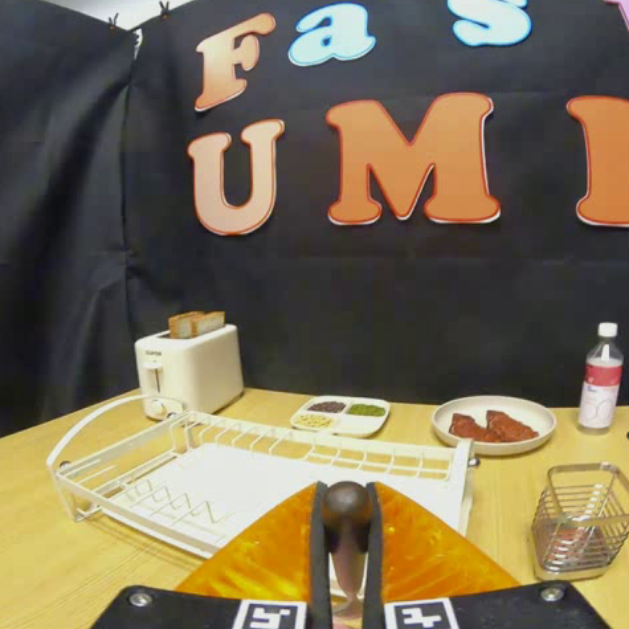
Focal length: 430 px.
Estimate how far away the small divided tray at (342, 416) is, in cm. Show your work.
True size ≈ 15.2 cm
Opposite edges: (294, 413), (386, 420)
Size in the image = √((386 - 294)² + (420 - 413)²) = 92 px
Depth = focal length × true size / size in the image = 430 × 15.2 / 92 = 71.0 cm
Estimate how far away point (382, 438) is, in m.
0.63
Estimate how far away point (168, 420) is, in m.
0.51
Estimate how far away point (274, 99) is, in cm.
91.4
